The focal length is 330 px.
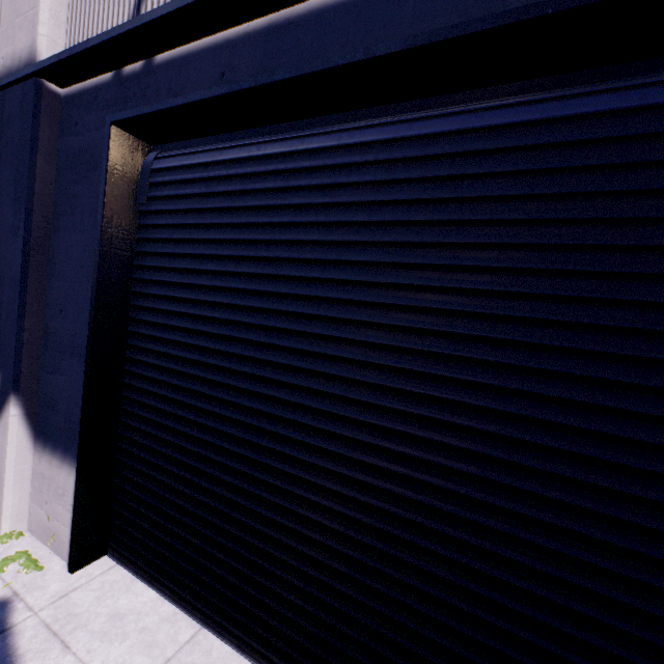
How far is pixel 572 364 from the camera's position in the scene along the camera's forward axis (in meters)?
1.76

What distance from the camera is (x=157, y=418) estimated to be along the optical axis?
3244mm

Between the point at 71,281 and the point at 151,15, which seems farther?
the point at 71,281

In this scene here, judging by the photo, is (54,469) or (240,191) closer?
(240,191)

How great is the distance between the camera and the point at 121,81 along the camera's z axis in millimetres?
3064

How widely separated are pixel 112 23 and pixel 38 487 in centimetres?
481

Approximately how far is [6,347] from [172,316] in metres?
2.08

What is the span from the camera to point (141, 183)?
11.0ft

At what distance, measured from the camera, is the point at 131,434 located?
3.42 metres

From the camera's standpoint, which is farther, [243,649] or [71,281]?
[71,281]

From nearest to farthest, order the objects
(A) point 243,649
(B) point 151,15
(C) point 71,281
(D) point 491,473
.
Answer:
1. (D) point 491,473
2. (B) point 151,15
3. (A) point 243,649
4. (C) point 71,281

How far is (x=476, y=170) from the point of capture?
198 cm

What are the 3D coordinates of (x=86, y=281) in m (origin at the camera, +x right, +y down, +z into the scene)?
(-2.44, -0.50, 3.29)

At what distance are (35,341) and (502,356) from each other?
4.55m

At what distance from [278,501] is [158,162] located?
3.35 metres

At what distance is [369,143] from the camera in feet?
7.48

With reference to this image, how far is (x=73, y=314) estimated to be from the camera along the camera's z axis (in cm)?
340

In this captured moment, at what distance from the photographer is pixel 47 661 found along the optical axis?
2.52 m

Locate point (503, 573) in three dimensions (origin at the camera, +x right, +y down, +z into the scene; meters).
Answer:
(0.98, 1.38, 1.90)

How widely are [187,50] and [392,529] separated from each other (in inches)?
155

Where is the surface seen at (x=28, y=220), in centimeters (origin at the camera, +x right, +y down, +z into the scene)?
(-315, -116, 345)

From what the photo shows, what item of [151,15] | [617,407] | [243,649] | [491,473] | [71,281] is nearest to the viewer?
[617,407]

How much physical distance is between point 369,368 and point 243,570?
2041 mm
